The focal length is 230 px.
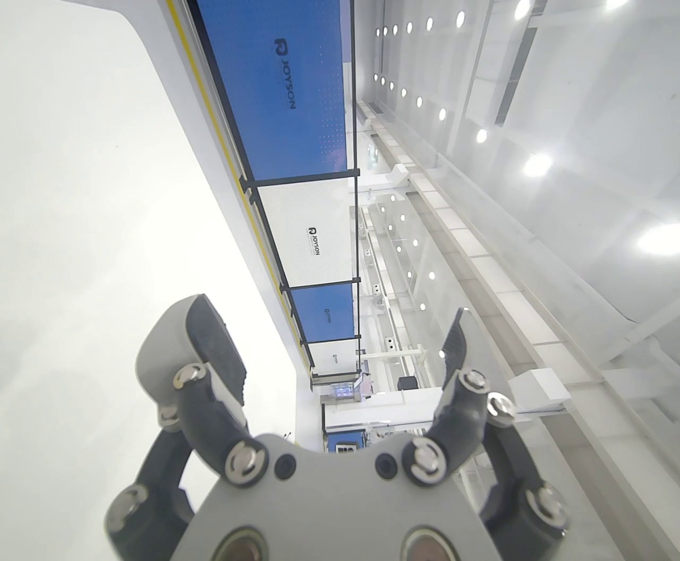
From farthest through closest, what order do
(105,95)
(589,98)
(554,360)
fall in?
(554,360), (589,98), (105,95)

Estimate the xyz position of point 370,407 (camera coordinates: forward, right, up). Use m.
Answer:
(3.332, 0.551, -1.749)

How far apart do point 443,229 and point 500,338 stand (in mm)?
2161

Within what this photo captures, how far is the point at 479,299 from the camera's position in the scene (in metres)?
3.97

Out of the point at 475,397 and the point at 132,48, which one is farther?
the point at 132,48

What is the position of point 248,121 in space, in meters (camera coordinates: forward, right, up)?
(1.544, -0.542, 1.050)

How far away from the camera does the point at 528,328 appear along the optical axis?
3.36m

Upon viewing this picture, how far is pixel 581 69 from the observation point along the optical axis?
257.5 centimetres

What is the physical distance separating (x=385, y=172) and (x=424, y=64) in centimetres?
211.9

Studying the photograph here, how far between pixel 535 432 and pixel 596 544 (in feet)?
3.35

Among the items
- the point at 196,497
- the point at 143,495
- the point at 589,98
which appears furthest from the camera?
the point at 589,98

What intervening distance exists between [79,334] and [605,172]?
13.605 ft

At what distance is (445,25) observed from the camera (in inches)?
164.29

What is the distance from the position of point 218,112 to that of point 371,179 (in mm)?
4050

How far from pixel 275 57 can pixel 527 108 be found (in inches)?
143.41

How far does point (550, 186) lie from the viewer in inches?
123.92

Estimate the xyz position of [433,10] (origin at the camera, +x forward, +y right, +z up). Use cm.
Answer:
(434.3, 186.9, 499.4)

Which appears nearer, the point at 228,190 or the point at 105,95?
the point at 105,95

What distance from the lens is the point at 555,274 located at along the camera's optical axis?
3.31m

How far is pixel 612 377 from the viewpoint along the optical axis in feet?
9.42

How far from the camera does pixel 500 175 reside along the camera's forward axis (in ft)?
12.51

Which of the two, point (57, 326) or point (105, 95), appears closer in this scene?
point (57, 326)

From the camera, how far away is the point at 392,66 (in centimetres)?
596.4
